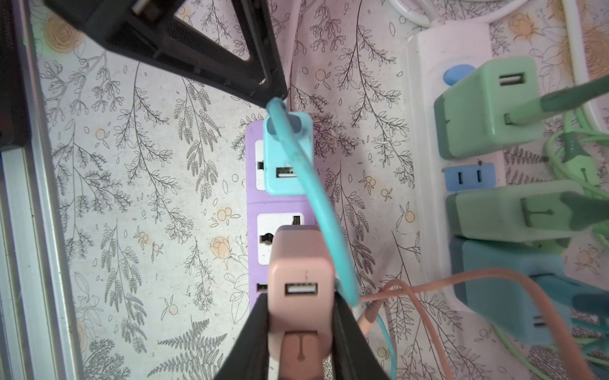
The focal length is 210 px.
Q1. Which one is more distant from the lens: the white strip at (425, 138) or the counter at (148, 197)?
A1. The counter

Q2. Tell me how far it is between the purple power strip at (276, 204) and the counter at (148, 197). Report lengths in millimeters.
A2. Around 124 mm

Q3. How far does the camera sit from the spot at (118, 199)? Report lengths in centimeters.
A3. Around 19 cm

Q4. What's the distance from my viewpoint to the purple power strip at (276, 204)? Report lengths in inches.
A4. Around 6 in

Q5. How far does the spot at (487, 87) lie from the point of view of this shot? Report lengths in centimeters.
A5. Around 11 cm

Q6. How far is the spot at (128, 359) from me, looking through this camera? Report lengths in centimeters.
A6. Around 19 cm

